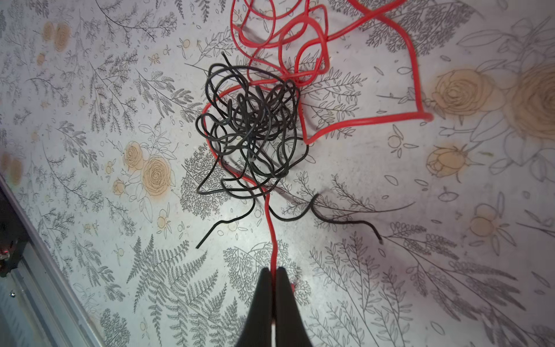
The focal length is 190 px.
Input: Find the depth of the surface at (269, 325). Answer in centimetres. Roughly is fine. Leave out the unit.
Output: 6
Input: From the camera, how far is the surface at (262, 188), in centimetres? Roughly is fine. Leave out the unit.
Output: 16
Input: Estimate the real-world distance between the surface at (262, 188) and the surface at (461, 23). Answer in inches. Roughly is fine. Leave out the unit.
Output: 6
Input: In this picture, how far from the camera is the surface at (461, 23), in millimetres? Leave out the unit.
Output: 119
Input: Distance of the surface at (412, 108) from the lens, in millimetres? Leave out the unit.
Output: 125
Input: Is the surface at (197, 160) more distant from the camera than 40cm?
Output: No.
